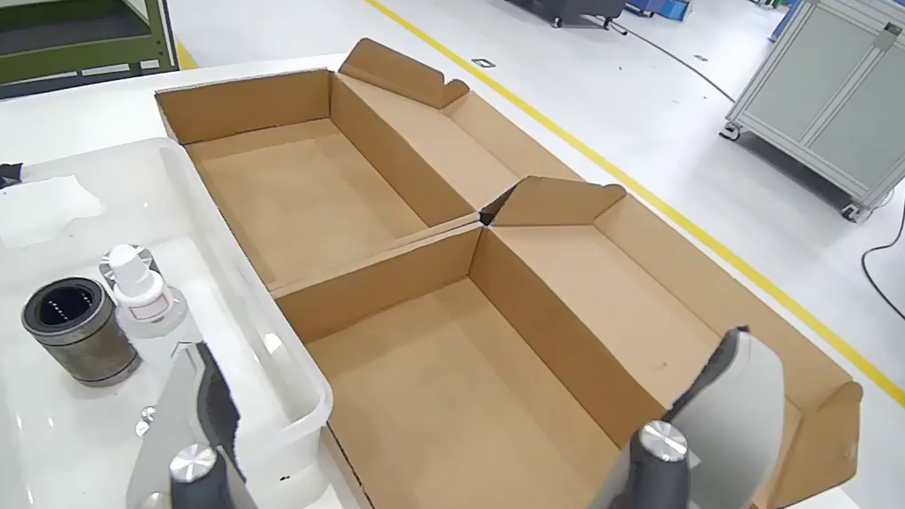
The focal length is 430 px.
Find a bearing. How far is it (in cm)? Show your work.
Pixel: (80, 330)
Endpoints: (44, 287), (128, 375)
Apparent size = sqrt((128 - 44)**2 + (375 - 287)**2) = 122 px
Actual size ~ 8.2 cm
Distance = focal length * actual size / apparent size = 430 * 8.2 / 122 = 28.9 cm
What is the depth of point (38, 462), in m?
0.273
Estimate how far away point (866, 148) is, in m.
1.868
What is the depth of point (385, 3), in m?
2.567
